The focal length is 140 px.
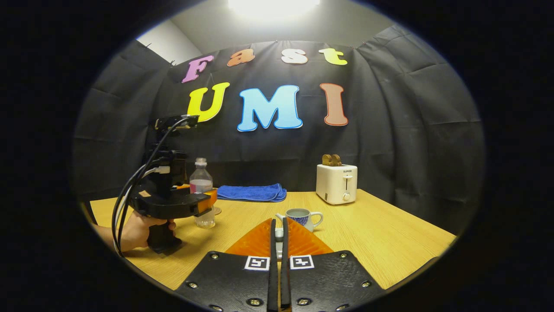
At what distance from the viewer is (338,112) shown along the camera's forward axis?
68.5cm

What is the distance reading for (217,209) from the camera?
43.3 cm

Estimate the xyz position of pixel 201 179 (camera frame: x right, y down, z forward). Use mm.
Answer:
(-173, 52, 281)

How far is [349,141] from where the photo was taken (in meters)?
0.68

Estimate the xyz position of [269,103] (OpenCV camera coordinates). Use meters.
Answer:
(-0.041, -0.348, 0.704)

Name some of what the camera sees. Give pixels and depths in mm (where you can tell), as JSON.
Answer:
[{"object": "teapot lid", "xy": [279, 234]}, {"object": "blue cloth", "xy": [251, 193], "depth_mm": 594}, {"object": "toaster", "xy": [336, 184], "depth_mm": 448}]

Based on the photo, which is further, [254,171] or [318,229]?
[254,171]

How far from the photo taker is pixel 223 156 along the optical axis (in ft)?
2.36

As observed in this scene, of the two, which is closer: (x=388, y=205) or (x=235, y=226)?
(x=235, y=226)

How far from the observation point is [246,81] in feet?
2.39

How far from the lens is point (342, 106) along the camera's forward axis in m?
0.69

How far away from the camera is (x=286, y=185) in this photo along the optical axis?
0.70 meters

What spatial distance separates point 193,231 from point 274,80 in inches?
35.72

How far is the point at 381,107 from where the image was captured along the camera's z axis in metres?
0.58

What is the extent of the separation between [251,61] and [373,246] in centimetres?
121.5

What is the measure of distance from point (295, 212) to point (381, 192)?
562 millimetres

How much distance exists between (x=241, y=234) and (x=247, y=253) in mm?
258

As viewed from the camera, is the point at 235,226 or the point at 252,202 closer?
the point at 235,226
